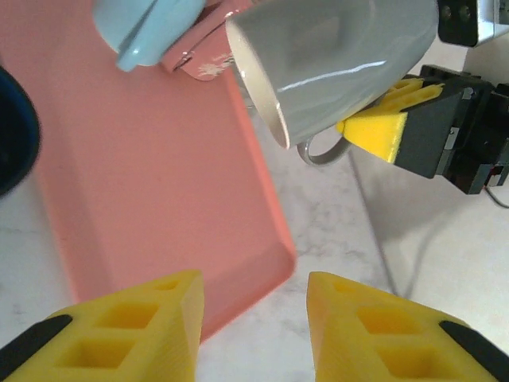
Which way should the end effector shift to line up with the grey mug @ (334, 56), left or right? right
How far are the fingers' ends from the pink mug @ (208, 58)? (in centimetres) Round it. approx. 32 cm
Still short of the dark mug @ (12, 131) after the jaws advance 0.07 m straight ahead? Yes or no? yes
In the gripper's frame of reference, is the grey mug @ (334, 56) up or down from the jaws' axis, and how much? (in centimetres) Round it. up: 5 cm
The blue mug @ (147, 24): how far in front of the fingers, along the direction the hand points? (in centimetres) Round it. approx. 23 cm
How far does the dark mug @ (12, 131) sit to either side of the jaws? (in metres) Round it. left: 0.14 m
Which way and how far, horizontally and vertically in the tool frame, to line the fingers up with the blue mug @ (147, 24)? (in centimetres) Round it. left: 10 cm, up: 7 cm
